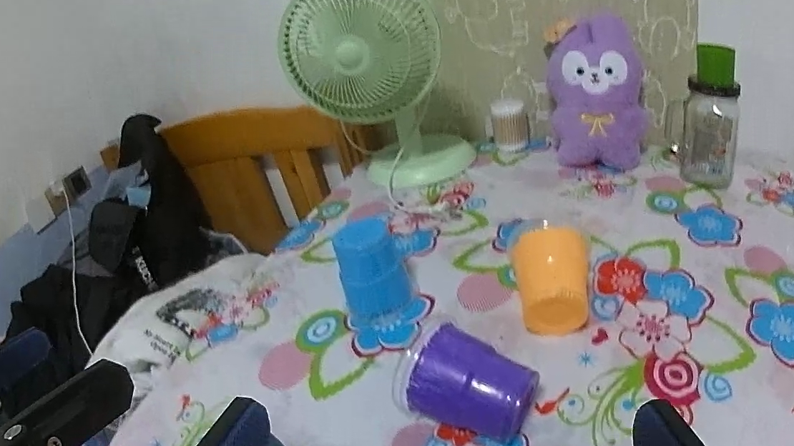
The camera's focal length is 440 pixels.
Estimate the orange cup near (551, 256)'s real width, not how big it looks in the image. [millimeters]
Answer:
60 mm
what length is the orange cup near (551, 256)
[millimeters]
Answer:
93 mm
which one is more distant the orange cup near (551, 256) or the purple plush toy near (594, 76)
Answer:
the purple plush toy
